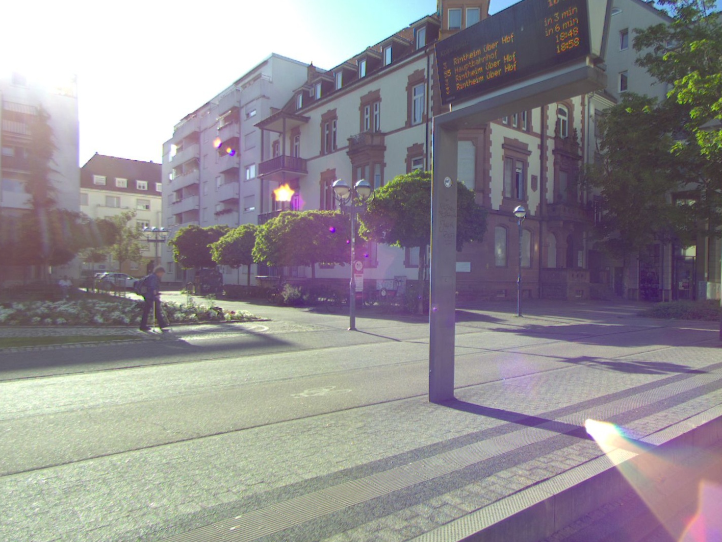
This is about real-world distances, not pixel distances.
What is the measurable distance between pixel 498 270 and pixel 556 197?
267 inches

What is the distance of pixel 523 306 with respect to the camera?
21.9m

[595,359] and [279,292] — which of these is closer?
[595,359]

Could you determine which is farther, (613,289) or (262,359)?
(613,289)

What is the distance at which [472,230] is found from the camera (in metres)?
17.3

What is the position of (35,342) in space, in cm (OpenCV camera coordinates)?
(-633, 134, 1040)

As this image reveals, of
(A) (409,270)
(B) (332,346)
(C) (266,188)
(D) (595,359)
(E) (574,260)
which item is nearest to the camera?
(D) (595,359)

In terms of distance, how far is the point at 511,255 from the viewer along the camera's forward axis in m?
28.0

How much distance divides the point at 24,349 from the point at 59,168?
42.4 meters

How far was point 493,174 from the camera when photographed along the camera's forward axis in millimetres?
27093

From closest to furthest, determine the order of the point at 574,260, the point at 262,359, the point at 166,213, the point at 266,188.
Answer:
the point at 262,359
the point at 574,260
the point at 266,188
the point at 166,213

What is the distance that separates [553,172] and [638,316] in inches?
586

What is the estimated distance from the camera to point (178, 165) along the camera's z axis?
211 ft

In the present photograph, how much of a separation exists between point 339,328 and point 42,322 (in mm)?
7516

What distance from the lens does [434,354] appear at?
8638mm

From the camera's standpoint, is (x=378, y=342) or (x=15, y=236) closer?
(x=378, y=342)

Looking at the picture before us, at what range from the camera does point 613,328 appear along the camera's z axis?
497 inches

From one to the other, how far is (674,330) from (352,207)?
873cm

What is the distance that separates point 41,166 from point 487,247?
126ft

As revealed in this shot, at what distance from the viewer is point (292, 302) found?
24.8 m

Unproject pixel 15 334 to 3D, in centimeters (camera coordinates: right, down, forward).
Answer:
(-745, 133, 1156)

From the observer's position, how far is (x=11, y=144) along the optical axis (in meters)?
45.2

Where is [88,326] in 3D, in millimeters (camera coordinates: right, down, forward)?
(-6834, 1347, 13343)
